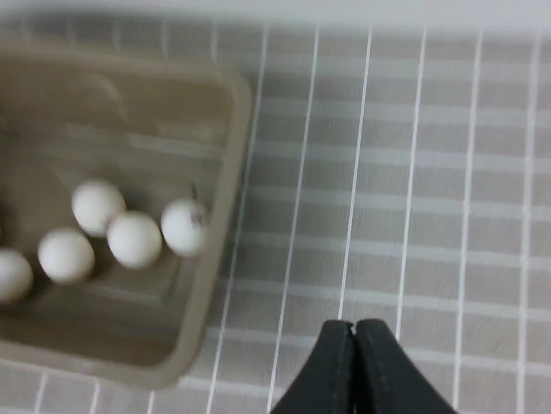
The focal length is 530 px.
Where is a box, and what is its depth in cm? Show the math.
Position in the image: (230, 177)
Edges: (54, 369), (103, 50)
Span in the image = √((103 − 54)² + (369 − 50)²) = 323 px
Real span ≈ 22.8 cm
Distance = focal length × real span ÷ span in the image = 530 × 22.8 ÷ 323 = 37.4 cm
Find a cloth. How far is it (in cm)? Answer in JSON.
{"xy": [476, 206], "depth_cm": 46.1}
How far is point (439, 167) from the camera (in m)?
0.472
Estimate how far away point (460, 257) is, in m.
0.451
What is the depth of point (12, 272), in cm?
43.9
